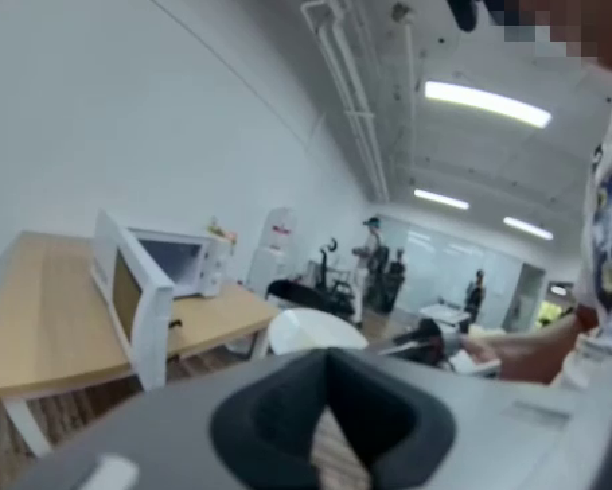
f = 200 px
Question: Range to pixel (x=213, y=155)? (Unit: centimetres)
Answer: 139.5 centimetres.

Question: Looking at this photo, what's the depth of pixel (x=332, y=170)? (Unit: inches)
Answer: 120.7 inches.

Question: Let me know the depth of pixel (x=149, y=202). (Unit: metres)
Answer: 1.122 metres.

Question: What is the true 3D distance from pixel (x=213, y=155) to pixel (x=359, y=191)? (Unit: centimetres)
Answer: 368.1 centimetres.

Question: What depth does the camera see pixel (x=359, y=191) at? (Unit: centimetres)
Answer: 448.2 centimetres.

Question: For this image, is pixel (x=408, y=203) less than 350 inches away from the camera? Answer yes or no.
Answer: Yes.

